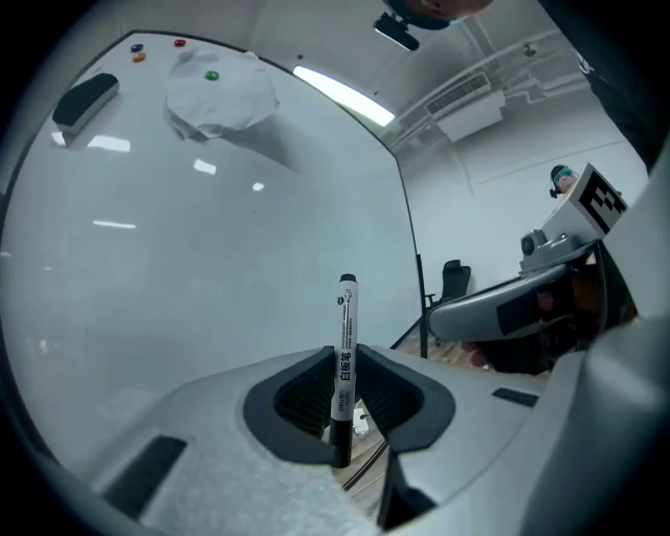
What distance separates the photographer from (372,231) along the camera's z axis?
0.472 metres

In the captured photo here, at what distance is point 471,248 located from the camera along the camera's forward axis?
1.968 meters

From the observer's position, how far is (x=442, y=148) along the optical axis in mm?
2080

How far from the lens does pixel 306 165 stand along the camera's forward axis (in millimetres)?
310

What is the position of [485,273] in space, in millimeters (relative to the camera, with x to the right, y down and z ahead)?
(2134, 89, 1835)

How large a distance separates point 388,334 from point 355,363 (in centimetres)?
43.4

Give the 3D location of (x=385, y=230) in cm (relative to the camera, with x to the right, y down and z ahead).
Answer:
(16.5, -13.2, 54.5)

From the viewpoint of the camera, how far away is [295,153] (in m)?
0.292

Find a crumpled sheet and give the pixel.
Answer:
(221, 91)

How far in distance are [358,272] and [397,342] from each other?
0.330 metres

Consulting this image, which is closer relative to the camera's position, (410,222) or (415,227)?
(410,222)

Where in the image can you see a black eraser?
[87,96]

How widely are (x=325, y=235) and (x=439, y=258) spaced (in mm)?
2621

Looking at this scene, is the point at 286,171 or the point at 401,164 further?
the point at 401,164

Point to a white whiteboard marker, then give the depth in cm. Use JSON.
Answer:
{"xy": [343, 341], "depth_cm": 11.5}

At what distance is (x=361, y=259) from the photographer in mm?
416

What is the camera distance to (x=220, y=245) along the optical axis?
0.609ft

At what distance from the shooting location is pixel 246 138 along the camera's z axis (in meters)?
0.213

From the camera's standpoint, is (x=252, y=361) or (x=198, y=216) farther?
(x=252, y=361)

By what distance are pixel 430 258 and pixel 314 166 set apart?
8.721ft
